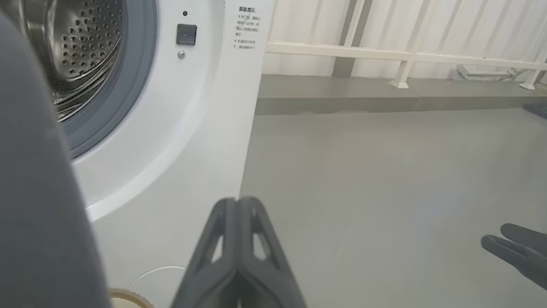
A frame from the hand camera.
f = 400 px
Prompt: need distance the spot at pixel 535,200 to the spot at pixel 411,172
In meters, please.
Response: Roughly 0.38 m.

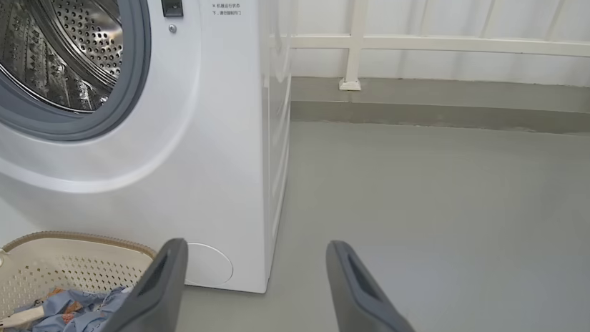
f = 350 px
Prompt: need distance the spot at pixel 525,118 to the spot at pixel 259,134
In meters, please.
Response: Roughly 1.03 m.

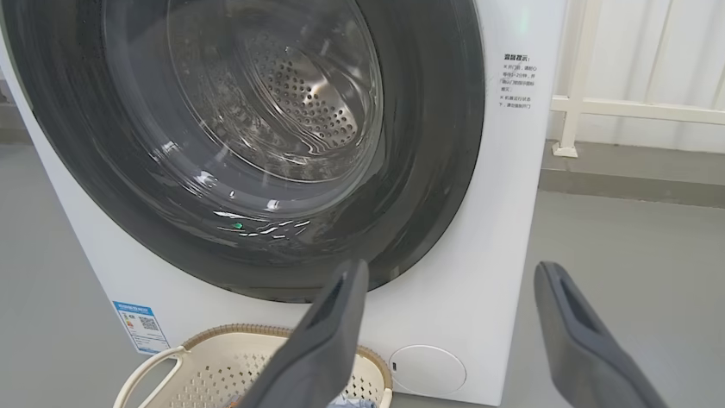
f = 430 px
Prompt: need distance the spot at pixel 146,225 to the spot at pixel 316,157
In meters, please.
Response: Roughly 0.20 m.

